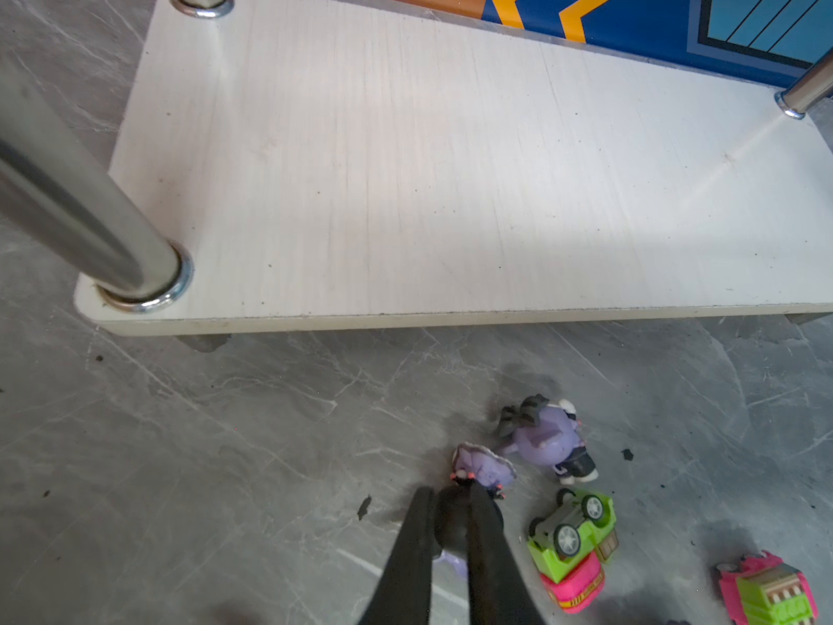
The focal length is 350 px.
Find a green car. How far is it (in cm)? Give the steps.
Pixel: (576, 530)
Edge pixels: (529, 549), (614, 511)
Apparent size = sqrt((614 - 529)**2 + (549 - 511)**2) = 93 px
Physical size ~ 4.8 cm
Depth = focal length * physical size / apparent size = 350 * 4.8 / 93 = 18.1 cm
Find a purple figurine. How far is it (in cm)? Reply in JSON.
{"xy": [541, 424], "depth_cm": 18.5}
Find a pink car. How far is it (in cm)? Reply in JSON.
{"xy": [767, 591], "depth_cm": 18.3}
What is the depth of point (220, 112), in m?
0.17
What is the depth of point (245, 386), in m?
0.19
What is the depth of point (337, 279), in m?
0.15
